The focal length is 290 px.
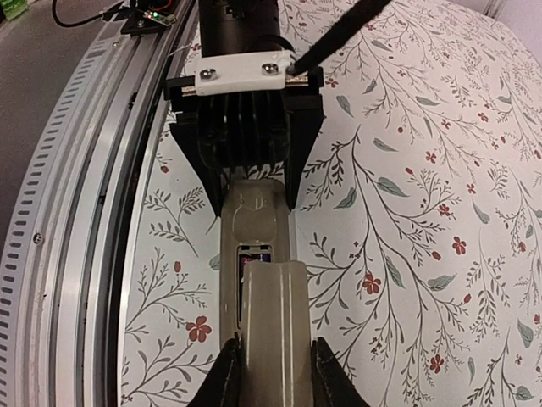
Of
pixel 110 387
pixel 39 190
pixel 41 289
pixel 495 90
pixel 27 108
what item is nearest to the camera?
pixel 110 387

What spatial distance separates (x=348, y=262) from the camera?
0.21 meters

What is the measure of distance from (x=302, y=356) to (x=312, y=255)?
13.2 cm

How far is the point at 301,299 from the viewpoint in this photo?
9.7 centimetres

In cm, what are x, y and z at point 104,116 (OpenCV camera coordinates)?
(-18.0, -9.1, 26.6)

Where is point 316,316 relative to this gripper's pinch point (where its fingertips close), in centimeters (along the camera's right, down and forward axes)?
(3.0, 3.0, 10.1)

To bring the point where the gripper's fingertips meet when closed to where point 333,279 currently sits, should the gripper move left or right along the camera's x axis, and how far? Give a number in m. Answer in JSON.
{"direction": "right", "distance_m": 0.044}

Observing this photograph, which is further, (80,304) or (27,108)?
(27,108)

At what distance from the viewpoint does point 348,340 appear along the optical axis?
0.19 m

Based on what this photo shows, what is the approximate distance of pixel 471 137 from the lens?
27.7 centimetres

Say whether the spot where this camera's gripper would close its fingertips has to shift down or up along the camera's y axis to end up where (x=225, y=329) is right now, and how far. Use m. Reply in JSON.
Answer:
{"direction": "down", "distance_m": 0.031}

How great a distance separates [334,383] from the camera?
6.4 cm

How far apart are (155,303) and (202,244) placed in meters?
0.06

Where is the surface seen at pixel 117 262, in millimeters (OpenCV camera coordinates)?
(-126, 49, 208)

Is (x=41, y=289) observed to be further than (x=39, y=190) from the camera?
No

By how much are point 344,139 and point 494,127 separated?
22.6 centimetres

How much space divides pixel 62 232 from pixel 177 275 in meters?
0.12

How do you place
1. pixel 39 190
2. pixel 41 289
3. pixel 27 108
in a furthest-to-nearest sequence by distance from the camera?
pixel 27 108
pixel 39 190
pixel 41 289

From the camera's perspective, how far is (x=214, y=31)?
16.2 cm

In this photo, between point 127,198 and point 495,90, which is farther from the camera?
point 495,90

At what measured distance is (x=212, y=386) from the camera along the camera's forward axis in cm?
6.5

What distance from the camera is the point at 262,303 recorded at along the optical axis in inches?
3.75

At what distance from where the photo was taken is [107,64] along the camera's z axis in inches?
11.92

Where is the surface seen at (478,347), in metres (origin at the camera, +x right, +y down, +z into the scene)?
(0.176, 0.124, 0.181)

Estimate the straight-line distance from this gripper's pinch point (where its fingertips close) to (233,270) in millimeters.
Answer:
97

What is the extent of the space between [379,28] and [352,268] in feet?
1.18

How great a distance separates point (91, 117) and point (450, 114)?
1.349ft
